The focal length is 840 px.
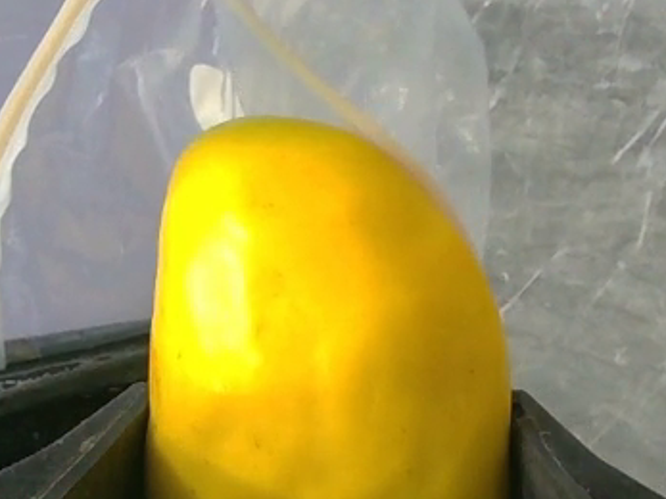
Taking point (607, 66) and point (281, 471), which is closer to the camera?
point (281, 471)

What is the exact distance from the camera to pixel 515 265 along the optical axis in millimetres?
335

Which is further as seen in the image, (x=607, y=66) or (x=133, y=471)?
(x=607, y=66)

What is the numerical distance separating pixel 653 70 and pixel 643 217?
0.053 meters

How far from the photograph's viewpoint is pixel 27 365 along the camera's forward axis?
153 mm

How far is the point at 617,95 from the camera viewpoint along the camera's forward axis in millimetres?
306

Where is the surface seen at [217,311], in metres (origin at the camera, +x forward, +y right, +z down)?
(0.111, -0.015, 0.008)

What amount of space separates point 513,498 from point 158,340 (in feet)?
0.182

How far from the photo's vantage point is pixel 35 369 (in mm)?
152

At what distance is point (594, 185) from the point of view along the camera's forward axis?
31.0 centimetres

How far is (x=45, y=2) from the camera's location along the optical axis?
1.449 ft

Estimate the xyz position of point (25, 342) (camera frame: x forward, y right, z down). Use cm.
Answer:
(16.0, -5.8, 1.8)

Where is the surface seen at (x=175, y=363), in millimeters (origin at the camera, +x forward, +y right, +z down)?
(114, -21, 16)

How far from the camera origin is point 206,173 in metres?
0.122

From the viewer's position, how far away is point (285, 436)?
106mm

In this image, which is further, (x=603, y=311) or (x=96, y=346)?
(x=603, y=311)

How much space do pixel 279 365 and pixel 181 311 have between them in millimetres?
17

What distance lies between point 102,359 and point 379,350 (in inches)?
2.75

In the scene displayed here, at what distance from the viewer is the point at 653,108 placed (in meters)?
0.295

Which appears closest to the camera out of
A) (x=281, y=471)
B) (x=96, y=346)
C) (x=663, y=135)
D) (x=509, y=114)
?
(x=281, y=471)

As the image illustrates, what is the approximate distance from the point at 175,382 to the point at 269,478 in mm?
19

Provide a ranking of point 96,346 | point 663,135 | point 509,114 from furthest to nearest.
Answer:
point 509,114 > point 663,135 > point 96,346

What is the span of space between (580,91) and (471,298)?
227 millimetres
